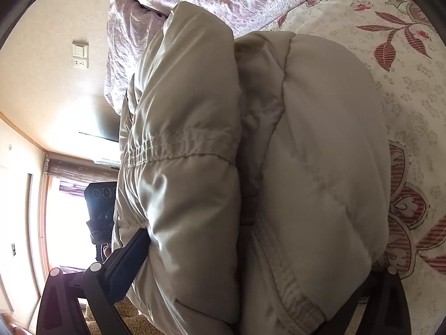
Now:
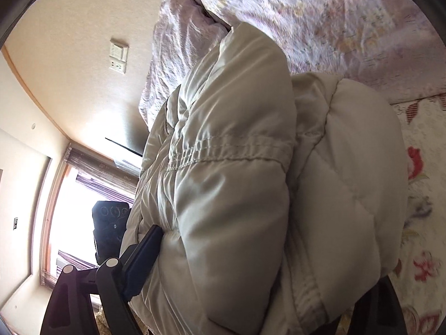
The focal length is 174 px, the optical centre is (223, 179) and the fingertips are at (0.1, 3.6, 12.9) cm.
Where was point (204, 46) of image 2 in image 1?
[143, 29]
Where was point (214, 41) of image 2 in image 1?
[149, 24]
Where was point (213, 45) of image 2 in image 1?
[149, 27]
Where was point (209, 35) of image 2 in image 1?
[145, 20]
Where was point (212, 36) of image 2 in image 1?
[147, 21]
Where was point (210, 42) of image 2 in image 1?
[146, 25]
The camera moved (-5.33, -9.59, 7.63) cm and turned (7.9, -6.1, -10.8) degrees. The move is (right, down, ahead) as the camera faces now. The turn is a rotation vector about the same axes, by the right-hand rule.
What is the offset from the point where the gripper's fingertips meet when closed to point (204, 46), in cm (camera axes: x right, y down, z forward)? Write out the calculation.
Same point in image 1: (143, 29)
Lens distortion: too large to triangulate
Depth ≈ 21.4 cm
Right of the camera ≈ -3.0 cm
Down from the camera ≈ -21.1 cm
Offset = (right, down, depth) - fingertips = (-3.0, -21.1, 21.4) - (0.1, 3.6, 12.9) = (-3.1, -24.7, 8.5) cm
Between the fingers? no
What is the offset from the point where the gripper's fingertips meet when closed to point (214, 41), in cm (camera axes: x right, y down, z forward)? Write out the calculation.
Same point in image 1: (149, 24)
Lens distortion: too large to triangulate
Depth ≈ 20.3 cm
Right of the camera ≈ -1.3 cm
Down from the camera ≈ -21.1 cm
Offset = (right, down, depth) - fingertips = (-1.3, -21.1, 20.3) - (0.1, 3.6, 12.9) = (-1.4, -24.7, 7.4) cm
Between the fingers? no
